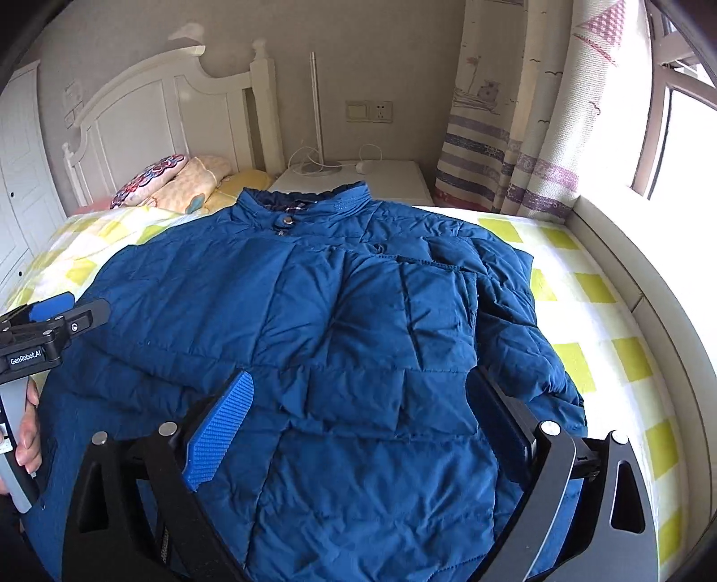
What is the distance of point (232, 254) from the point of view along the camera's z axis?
0.756ft

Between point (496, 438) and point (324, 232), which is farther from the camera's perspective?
point (324, 232)

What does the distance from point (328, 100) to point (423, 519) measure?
3.689 ft

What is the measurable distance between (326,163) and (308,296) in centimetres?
93.8

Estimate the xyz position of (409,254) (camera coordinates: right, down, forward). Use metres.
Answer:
(0.043, -0.037, 0.240)

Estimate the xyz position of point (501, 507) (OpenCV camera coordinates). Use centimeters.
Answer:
(7.9, 11.8, 10.6)

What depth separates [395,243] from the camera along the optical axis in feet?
0.831

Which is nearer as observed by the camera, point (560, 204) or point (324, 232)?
point (324, 232)

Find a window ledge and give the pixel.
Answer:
(628, 269)

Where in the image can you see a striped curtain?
(516, 148)

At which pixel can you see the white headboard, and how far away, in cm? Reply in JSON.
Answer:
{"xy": [157, 117], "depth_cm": 77.9}

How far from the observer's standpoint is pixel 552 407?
5.53 inches

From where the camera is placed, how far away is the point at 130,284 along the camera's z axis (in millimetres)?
211

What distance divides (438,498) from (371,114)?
1.088 metres

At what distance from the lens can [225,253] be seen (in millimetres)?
233

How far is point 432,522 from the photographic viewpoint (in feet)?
0.350

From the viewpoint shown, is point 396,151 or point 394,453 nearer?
point 394,453

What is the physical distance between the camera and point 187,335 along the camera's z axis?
16.7 cm

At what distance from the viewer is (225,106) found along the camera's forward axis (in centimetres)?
79.9

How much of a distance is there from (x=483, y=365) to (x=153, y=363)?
232 mm
